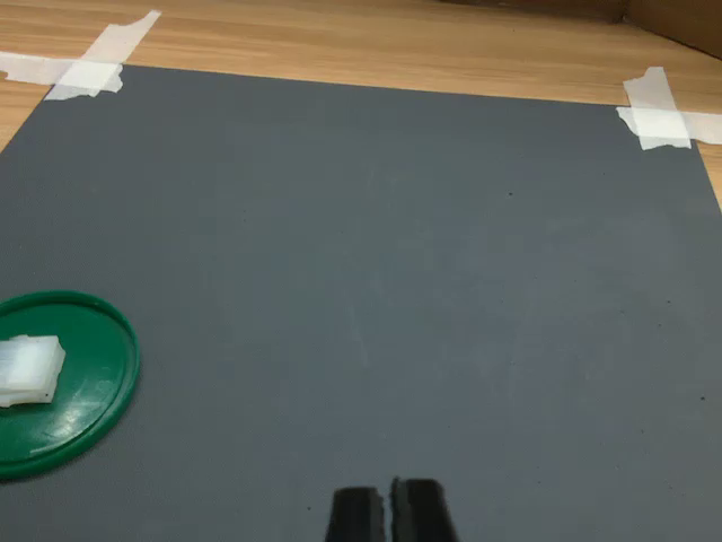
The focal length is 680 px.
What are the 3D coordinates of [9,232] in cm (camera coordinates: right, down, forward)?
(-17.5, -2.0, 34.3)

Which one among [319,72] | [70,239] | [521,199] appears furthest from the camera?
[319,72]

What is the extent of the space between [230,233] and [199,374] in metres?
0.086

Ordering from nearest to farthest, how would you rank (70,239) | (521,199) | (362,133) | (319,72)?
(70,239) → (521,199) → (362,133) → (319,72)

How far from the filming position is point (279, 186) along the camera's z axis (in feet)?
1.224

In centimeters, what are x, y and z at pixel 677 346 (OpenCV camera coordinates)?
(13.9, 3.3, 30.7)

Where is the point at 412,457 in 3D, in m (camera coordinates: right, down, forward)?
(0.019, 0.072, 0.265)

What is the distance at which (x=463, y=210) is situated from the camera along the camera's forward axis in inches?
14.35

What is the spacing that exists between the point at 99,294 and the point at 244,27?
0.257m

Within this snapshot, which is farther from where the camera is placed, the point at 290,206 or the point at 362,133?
the point at 362,133

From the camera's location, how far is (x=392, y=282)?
327 mm

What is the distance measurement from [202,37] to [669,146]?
31.4 cm

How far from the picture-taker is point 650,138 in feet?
1.356

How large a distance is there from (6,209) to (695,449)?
340 millimetres

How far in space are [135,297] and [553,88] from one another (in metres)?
0.294

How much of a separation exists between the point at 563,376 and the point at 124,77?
1.075 feet

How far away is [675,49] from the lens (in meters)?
0.486

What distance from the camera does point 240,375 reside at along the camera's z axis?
0.945 ft

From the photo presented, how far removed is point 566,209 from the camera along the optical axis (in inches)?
14.46

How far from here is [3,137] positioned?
398mm

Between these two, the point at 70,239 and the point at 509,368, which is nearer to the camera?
the point at 509,368

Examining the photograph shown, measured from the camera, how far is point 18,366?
27.2 centimetres

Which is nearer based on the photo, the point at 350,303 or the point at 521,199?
the point at 350,303
